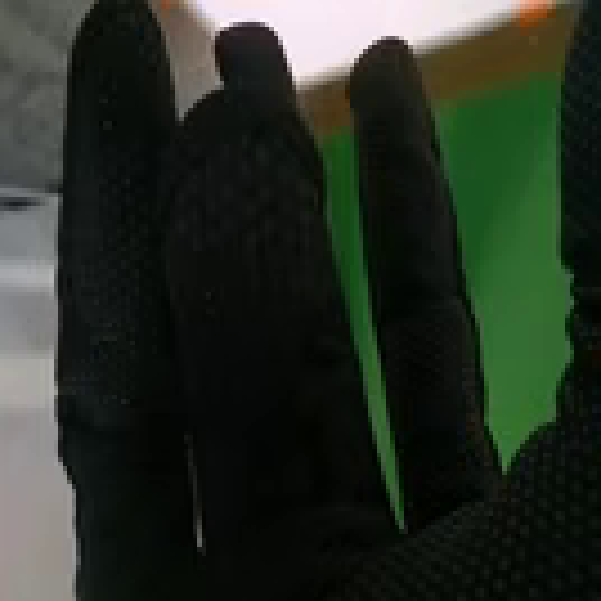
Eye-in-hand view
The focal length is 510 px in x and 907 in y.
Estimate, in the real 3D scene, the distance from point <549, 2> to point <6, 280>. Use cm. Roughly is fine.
About 317 cm

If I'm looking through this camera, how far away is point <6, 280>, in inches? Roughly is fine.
About 114 in

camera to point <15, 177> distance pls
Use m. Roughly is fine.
About 2.65 m

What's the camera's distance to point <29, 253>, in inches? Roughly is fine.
About 113 in

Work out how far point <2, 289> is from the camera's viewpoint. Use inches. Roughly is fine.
About 114 in

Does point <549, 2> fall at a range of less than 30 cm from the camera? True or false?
True

